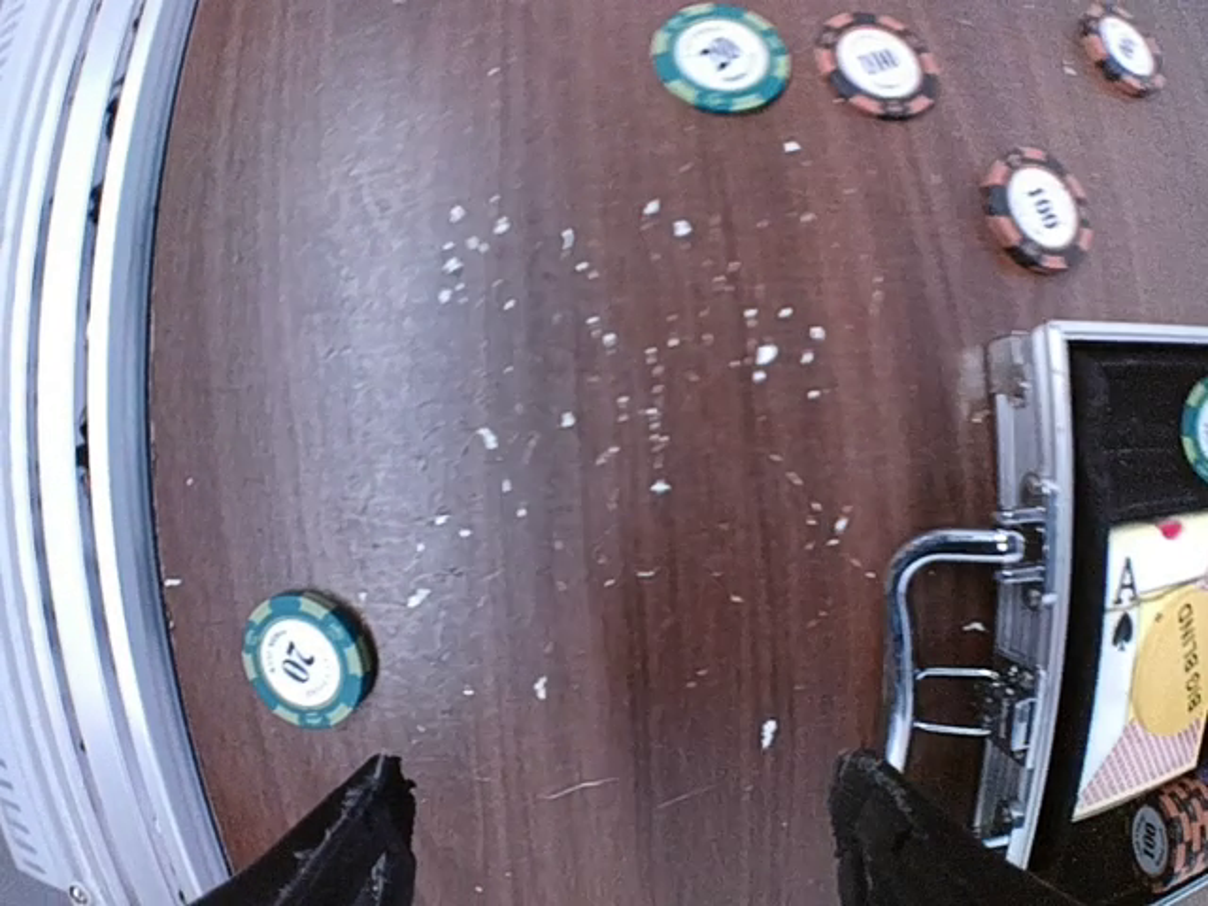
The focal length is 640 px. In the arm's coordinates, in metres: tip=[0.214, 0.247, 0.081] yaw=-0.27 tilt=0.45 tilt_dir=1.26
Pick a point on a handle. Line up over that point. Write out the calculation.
Handle: pixel (950, 546)
Spot straight below the gripper: (617, 664)
Gap right in the picture ≈ 0.085 m
Gap up in the picture ≈ 0.030 m
Picture right, in the arm's axes = (cos(yaw), sin(yaw)) = (cos(-0.27), sin(-0.27)) = (0.964, -0.267)
Picture up, in the arm's axes = (-sin(yaw), cos(yaw)) = (0.267, 0.964)
Move = gap right × picture right + gap up × picture up = 0.085 × (0.964, -0.267) + 0.030 × (0.267, 0.964) = (0.090, 0.006) m
Target = tip + move = (0.214, 0.247) + (0.090, 0.006) = (0.304, 0.253) m
Distance to move = √(0.090² + 0.006²) = 0.090 m
Lined up to begin with (within 0.02 m)? 0.090 ≥ 0.02, so no
